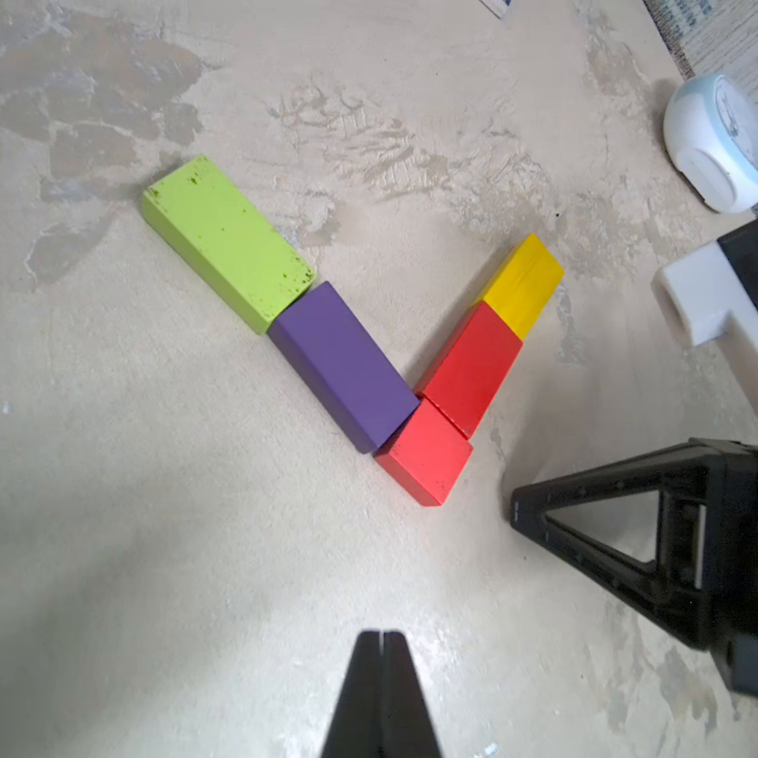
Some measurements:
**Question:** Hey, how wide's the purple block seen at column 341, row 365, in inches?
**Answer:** 1.3 inches

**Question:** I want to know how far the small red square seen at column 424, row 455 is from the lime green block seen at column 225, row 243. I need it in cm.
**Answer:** 10.8 centimetres

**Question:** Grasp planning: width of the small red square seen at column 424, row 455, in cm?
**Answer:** 3.1 centimetres

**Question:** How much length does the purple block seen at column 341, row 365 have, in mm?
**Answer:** 63 millimetres

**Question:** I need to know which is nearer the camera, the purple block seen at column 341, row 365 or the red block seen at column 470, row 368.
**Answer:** the purple block

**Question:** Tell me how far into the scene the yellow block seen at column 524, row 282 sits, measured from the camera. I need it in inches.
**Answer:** 9.8 inches

